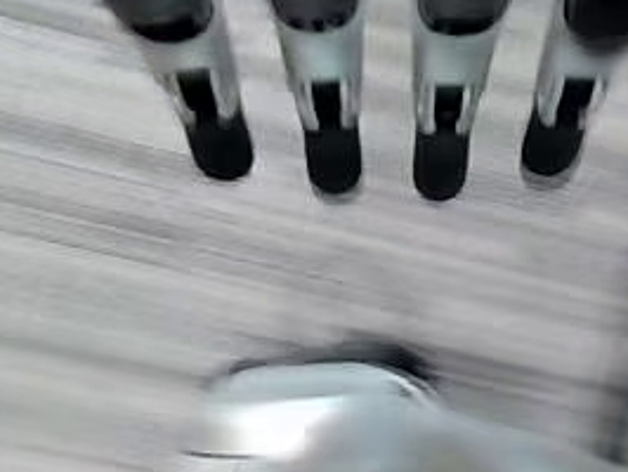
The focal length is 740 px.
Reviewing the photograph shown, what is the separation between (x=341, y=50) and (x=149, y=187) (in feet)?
1.598

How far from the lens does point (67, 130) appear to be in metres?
0.652

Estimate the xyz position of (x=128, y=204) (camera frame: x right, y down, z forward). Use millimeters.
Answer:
(-143, -22, 628)

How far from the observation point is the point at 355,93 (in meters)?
0.181

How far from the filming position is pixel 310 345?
1.893 feet

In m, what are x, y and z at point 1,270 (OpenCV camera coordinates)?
(-0.234, 0.030, 0.613)

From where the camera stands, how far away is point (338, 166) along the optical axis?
20.0 centimetres

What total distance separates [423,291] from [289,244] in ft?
0.376

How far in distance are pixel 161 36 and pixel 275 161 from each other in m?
0.495

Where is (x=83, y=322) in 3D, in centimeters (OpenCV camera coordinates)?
(-17.2, 6.8, 59.4)

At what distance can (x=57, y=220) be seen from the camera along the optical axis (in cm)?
62.5

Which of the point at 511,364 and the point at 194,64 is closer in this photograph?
the point at 194,64

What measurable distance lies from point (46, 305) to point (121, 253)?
0.220 ft

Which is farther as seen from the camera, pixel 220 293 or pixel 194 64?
pixel 220 293

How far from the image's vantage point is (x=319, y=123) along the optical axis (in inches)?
7.36

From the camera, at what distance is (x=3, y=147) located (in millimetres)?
649

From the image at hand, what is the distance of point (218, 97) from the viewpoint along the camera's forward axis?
0.561ft

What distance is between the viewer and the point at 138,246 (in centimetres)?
61.5

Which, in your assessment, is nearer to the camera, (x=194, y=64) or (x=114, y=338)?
(x=194, y=64)

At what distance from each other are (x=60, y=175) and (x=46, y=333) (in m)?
0.128

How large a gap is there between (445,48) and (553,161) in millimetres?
42
